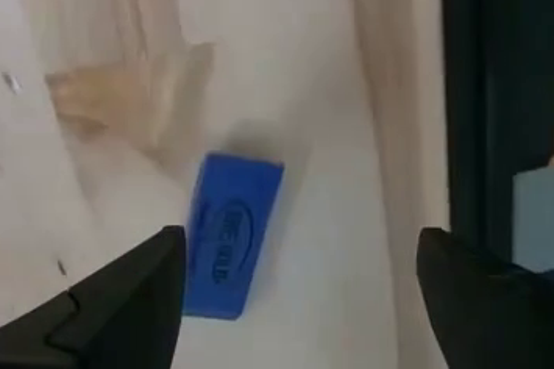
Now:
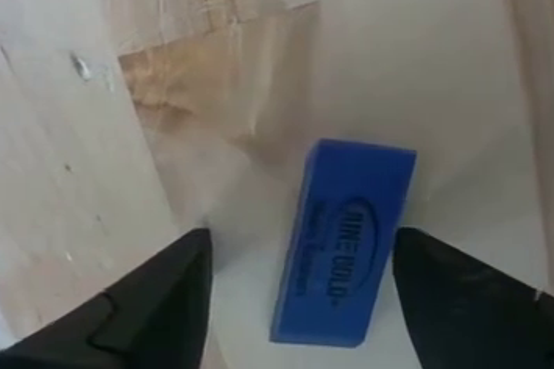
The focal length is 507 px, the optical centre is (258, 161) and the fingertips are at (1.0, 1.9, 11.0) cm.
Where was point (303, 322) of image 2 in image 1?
[194, 298]
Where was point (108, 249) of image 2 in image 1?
[30, 235]
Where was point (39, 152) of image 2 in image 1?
out of view
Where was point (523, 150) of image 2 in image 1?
[370, 165]
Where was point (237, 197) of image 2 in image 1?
[143, 196]
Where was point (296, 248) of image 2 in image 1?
[189, 238]
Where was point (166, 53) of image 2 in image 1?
[86, 76]
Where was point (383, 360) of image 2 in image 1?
[259, 332]
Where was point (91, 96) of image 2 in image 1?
[20, 108]
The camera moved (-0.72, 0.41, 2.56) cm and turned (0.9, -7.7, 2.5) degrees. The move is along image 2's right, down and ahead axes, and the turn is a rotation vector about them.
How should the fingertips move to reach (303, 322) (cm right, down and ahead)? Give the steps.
In image 1: (194, 298)
Lens distortion: small
Corrected for the turn = (194, 298) rotated by (-0.9, 7.7, -2.5) degrees = (269, 307)
Parallax in x = 269 - 303 = -34 px
Pixels from centre = 269 - 258 = 11 px
Depth = (focal length * move right - pixels from centre * move ahead) / parallax = (507 * (-0.72) - 11 * 2.56) / (-34) = (-365.04 - 28.16) / (-34) = -393.2 / (-34) = 11.6 cm
Right of the camera = (x - centre x) * depth / focal length = (303 - 258) * 11.6 / 507 = 1.0 cm
Down from the camera = (y - centre y) * depth / focal length = (322 - 161) * 11.6 / 507 = 3.7 cm
From the fingertips = (right, down, depth) - fingertips = (1.0, 3.7, 11.6) - (1.0, 1.9, 11.0) = (0.0, 1.8, 0.6) cm
If I closed now, would that point be between the fingertips? no
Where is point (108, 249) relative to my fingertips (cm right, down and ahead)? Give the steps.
In image 1: (30, 235)
Lens distortion: small
Corrected for the turn = (30, 235) rotated by (-0.9, 7.7, -2.5) degrees = (111, 247)
Parallax in x = 111 - 108 = 3 px, too small to triangulate
Depth by eye ≈ 10.8 cm
Right of the camera = (x - centre x) * depth / focal length = (108 - 258) * 10.8 / 507 = -3.2 cm
Down from the camera = (y - centre y) * depth / focal length = (249 - 161) * 10.8 / 507 = 1.9 cm
From the fingertips = (right, down, depth) - fingertips = (-3.2, 1.9, 10.8) - (1.0, 1.9, 11.0) = (-4.2, 0.0, -0.2) cm
If I closed now, would that point be between the fingertips? maybe
